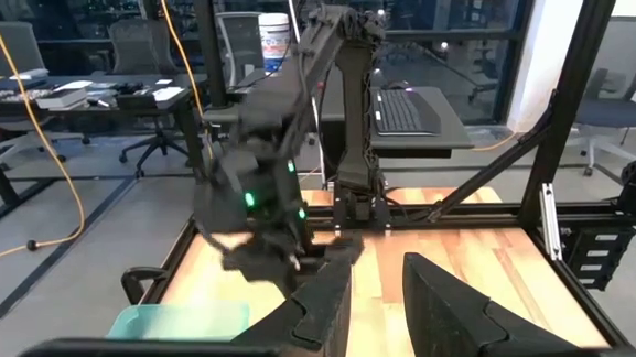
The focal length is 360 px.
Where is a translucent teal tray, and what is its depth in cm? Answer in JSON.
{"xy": [216, 321], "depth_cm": 53.8}
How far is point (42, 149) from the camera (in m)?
3.314
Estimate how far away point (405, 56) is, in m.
3.551
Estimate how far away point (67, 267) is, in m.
1.916
